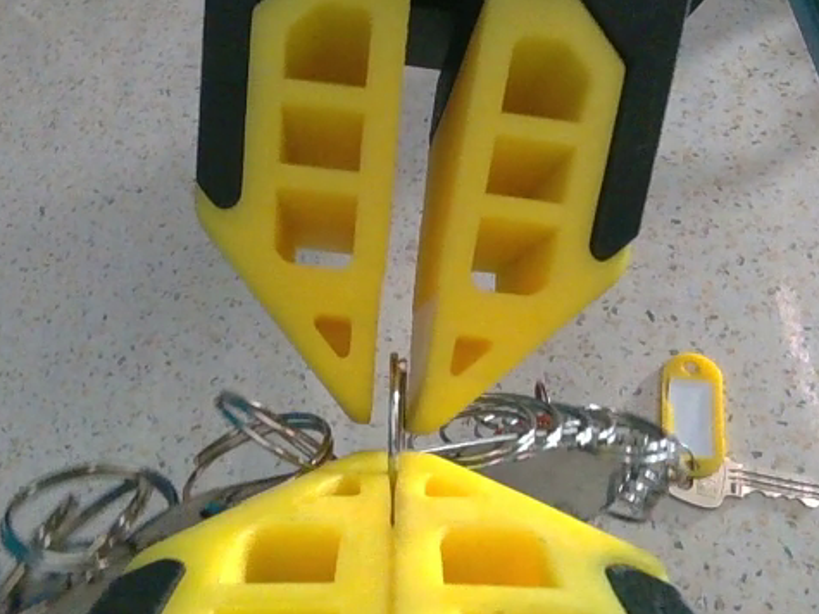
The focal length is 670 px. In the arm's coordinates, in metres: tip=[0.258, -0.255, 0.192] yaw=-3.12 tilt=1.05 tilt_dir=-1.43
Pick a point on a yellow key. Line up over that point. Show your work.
Yellow key: pixel (692, 390)
Going straight down, the gripper lands at: (499, 598)
Offset right in the image ~ 0.081 m
Offset up in the image ~ 0.071 m
Image right, in the arm's axes = (cos(yaw), sin(yaw)) = (cos(-3.12), sin(-3.12)) = (-1.000, -0.022)
Image up, in the arm's axes = (-sin(yaw), cos(yaw)) = (0.022, -1.000)
Move = offset right * image right + offset up * image up = 0.081 * (-1.000, -0.022) + 0.071 * (0.022, -1.000) = (-0.079, -0.073) m
Goal = tip + move = (0.258, -0.255) + (-0.079, -0.073) = (0.179, -0.328) m
Length of the move = sqrt((-0.079)**2 + (-0.073)**2) = 0.108 m
Lined up before moving (within 0.02 m)? 0.108 >= 0.02, so no
